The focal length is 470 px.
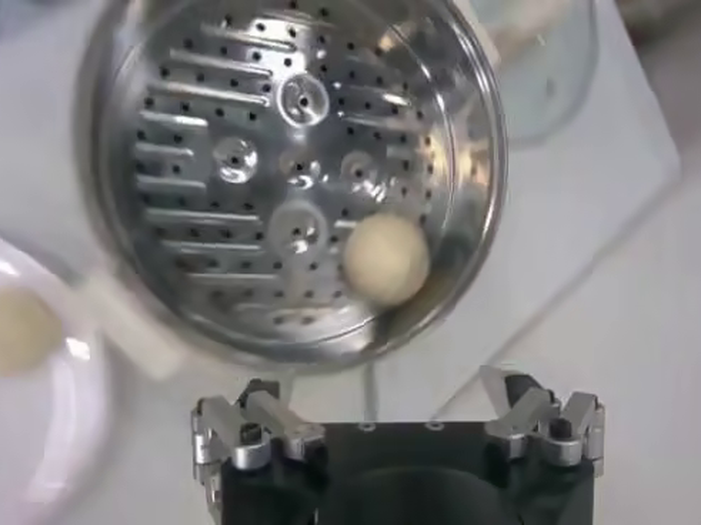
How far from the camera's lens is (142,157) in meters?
0.34

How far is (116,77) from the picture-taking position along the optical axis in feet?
1.05

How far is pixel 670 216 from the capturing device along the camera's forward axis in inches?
25.84

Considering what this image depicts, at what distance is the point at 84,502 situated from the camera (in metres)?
0.47

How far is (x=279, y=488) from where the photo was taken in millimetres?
132

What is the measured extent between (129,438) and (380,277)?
1.040ft

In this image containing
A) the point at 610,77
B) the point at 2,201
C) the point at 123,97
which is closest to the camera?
the point at 123,97

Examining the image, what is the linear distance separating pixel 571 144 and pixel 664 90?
0.19m

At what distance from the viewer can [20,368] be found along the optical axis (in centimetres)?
44.6

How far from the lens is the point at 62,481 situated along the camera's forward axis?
1.495 ft

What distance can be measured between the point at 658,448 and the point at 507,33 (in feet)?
1.56

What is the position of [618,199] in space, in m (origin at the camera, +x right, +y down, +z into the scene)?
(0.376, -0.089, 0.647)

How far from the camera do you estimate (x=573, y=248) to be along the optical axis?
0.63 metres

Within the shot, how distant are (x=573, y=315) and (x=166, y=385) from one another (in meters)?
0.49

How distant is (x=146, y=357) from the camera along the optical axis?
30.7cm

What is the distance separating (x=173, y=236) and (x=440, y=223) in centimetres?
21.3

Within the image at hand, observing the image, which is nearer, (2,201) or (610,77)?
(2,201)

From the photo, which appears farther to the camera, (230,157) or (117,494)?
(117,494)

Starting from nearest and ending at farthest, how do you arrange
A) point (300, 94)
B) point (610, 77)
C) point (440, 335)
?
point (300, 94) < point (440, 335) < point (610, 77)

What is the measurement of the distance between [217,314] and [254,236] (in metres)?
0.07

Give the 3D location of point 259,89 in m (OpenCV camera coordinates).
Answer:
(-0.069, -0.132, 0.364)

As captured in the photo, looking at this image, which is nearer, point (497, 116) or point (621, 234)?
point (497, 116)

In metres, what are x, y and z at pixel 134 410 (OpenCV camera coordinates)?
(-0.217, 0.149, 0.481)
